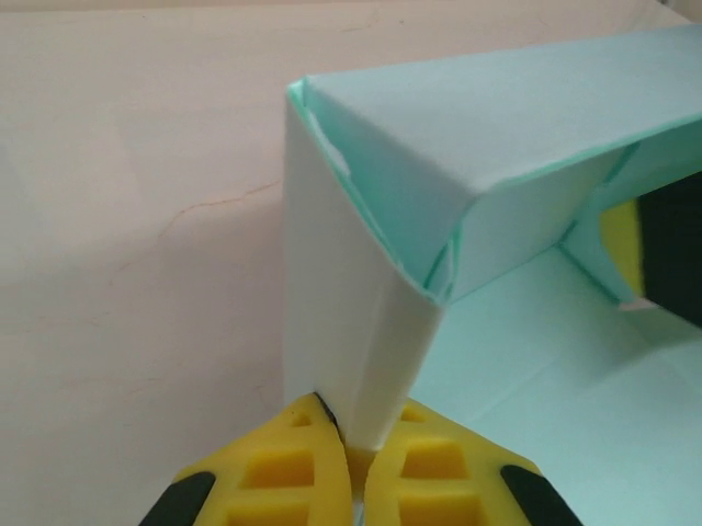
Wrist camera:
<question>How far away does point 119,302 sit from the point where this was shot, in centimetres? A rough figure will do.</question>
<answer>Point 119,302 sits about 23 centimetres away.</answer>
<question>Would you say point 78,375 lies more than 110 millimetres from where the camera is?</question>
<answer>Yes</answer>
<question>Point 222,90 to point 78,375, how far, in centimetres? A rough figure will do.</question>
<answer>roughly 25 centimetres</answer>
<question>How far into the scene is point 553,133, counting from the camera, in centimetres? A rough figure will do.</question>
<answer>Roughly 6 centimetres from the viewpoint.</answer>
